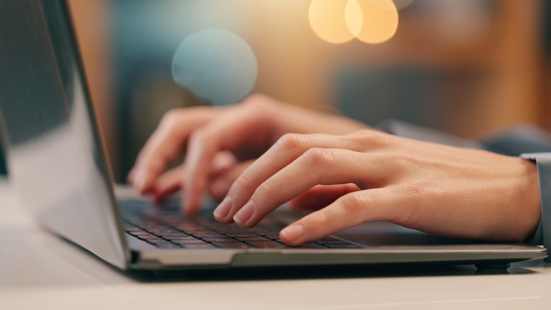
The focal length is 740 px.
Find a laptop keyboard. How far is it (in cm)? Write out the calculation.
Location: (203, 230)
Opposite edges: (124, 219), (359, 247)
Span in the image = sqrt((359 - 124)**2 + (247 - 219)**2) = 237 px
Actual span ~ 11.5 cm
Depth = focal length * actual span / span in the image = 740 * 11.5 / 237 = 35.9 cm
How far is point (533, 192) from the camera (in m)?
0.359
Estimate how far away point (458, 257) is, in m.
0.311
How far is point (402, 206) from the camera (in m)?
0.334
